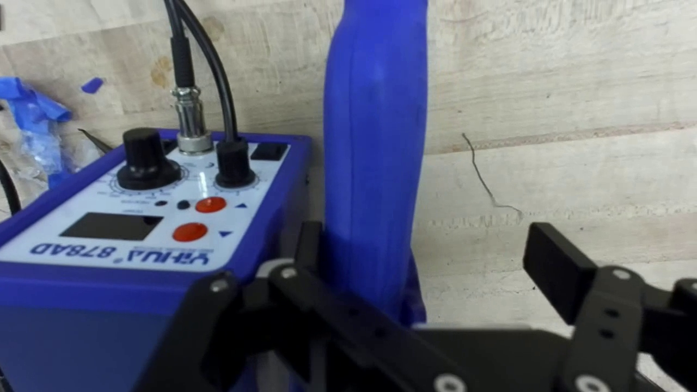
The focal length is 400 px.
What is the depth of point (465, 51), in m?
0.211
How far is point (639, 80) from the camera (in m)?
0.212
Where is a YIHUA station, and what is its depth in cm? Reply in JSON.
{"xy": [144, 252], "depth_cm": 13.5}
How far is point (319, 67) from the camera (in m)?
0.219
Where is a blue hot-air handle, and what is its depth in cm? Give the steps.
Location: (375, 158)
Endpoints: (324, 161), (421, 162)
Span in pixels = sqrt((421 - 324)**2 + (162 - 161)**2) = 97 px
True span ~ 3.5 cm
Distance from the camera = focal length * true span / span in pixels = 400 * 3.5 / 97 = 14.4 cm
